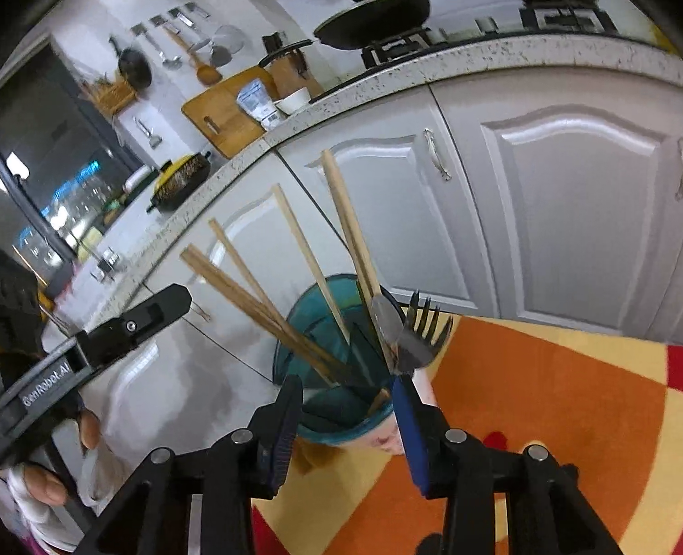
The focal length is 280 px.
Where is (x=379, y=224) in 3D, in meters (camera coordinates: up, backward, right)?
(0.140, -0.724, 0.098)

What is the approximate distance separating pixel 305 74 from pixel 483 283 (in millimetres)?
905

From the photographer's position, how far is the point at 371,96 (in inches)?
16.00

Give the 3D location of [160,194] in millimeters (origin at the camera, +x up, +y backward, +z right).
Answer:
(295, -767, -597)

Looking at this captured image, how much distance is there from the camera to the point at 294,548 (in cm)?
19.2

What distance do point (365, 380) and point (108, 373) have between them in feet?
1.924

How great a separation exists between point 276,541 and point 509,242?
64.0 cm

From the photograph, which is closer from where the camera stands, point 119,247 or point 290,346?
point 290,346

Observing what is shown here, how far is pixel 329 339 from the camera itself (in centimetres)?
24.4

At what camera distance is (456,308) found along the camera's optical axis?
0.810 metres

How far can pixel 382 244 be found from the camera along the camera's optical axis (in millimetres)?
781

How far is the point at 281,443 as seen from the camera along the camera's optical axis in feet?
0.252

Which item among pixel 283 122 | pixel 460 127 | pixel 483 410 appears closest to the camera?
pixel 483 410

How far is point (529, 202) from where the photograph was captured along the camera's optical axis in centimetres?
40.9

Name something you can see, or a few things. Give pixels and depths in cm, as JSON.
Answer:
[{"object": "metal spoon", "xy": [384, 316], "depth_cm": 16.0}]

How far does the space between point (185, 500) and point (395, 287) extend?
3.005 feet

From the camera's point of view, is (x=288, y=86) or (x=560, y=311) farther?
(x=288, y=86)

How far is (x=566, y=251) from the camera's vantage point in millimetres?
421
